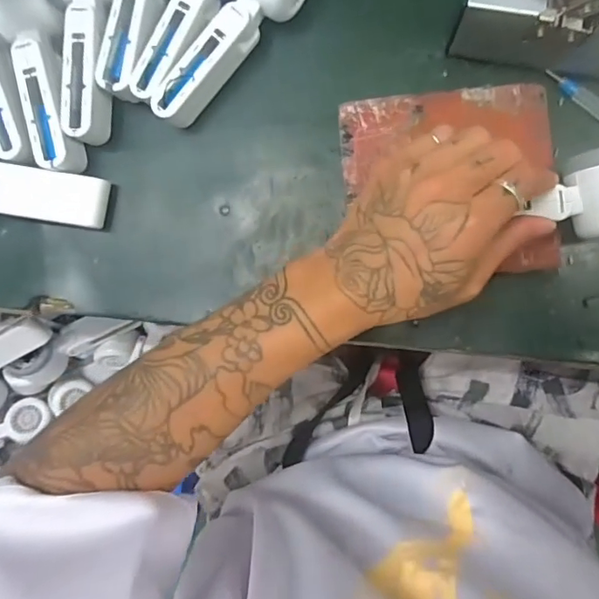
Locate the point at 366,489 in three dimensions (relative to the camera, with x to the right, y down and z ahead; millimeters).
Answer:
(52, 142, 411)

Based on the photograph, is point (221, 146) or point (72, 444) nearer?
point (72, 444)

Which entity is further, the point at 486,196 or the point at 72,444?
the point at 72,444

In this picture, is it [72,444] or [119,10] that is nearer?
[72,444]

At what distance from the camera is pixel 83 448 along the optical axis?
30.6 centimetres

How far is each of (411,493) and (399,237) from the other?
0.22 meters

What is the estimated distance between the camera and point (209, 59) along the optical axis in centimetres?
36.3

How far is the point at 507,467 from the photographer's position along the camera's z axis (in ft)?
1.62

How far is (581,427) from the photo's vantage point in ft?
1.83

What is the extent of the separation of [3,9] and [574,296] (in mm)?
477

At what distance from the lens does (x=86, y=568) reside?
25.8 cm

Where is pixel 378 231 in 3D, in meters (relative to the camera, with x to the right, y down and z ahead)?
(0.045, -0.039, 0.285)

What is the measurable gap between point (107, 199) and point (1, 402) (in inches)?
18.93

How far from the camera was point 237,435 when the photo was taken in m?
0.56

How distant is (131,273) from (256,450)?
23.9 centimetres

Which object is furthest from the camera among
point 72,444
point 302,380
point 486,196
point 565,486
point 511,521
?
point 302,380

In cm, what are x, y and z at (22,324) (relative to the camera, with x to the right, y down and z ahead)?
(-34.6, 2.7, 65.8)

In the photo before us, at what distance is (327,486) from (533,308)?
0.679 feet

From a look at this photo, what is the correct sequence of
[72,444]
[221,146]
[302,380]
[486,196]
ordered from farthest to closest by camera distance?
[302,380] → [221,146] → [72,444] → [486,196]

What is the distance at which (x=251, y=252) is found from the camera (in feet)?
1.33

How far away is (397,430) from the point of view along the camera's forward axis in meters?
0.52

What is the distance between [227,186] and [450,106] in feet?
0.60

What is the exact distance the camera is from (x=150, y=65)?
1.222 ft
